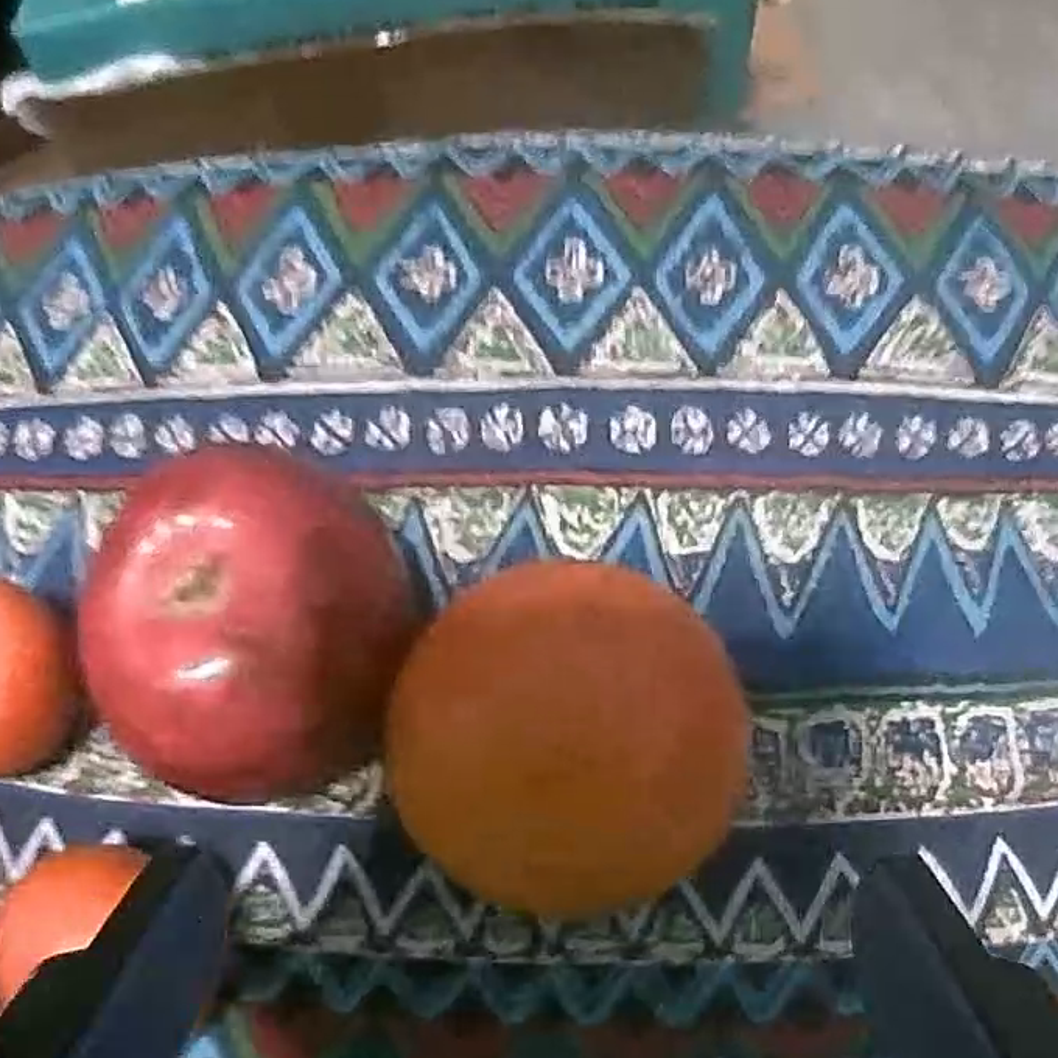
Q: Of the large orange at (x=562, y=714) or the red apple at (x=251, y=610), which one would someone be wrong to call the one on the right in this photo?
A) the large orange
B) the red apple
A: B) the red apple
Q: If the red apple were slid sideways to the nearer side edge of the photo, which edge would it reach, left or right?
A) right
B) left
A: B) left
